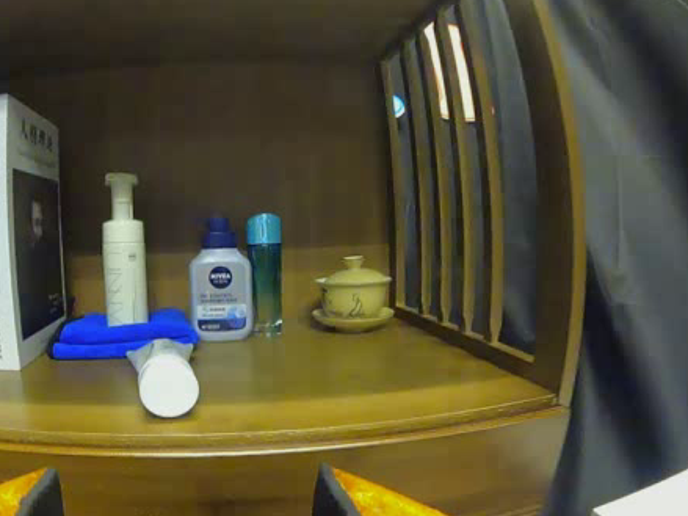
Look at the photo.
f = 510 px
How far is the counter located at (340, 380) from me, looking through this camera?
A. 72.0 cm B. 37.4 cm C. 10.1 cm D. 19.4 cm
B
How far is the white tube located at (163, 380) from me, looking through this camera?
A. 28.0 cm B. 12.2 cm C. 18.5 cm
A
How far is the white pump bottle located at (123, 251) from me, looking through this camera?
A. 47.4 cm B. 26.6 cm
A
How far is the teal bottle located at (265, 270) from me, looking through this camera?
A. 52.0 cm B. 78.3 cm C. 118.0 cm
A
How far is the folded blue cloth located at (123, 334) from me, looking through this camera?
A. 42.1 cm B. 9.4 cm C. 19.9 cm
A
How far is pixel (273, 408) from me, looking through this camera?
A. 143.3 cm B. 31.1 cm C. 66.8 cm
B
